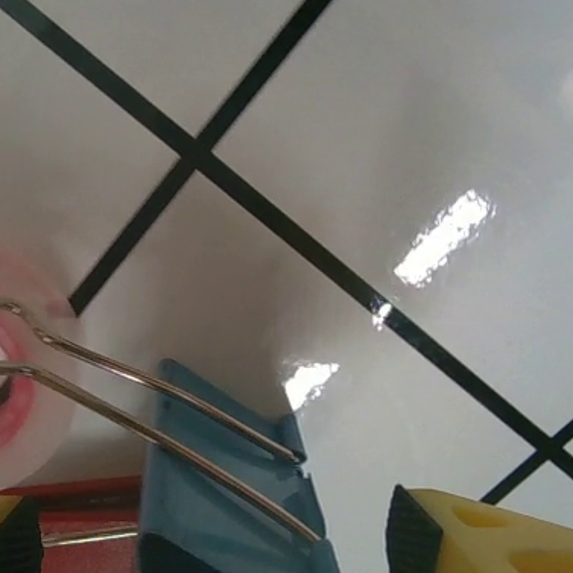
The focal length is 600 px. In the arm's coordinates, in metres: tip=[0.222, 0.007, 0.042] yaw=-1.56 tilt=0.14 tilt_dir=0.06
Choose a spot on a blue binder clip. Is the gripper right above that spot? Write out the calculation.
Blue binder clip: at (231, 541)
Spot straight below the gripper: (213, 524)
Error right in the picture ~ 0.002 m
Error up in the picture ~ -0.003 m
Picture right, in the arm's axes = (cos(yaw), sin(yaw)) = (cos(-1.56), sin(-1.56)) = (0.011, -1.000)
Picture up, in the arm's axes = (-sin(yaw), cos(yaw)) = (1.000, 0.011)
Move = error right * picture right + error up * picture up = 0.002 * (0.011, -1.000) + (-0.003) * (1.000, 0.011) = (-0.003, -0.002) m
New position = tip + move = (0.222, 0.007) + (-0.003, -0.002) = (0.219, 0.005) m
Length of the move = sqrt((-0.003)**2 + (-0.002)**2) = 0.004 m
Lined up (within 0.02 m)? 0.004 < 0.02, so yes
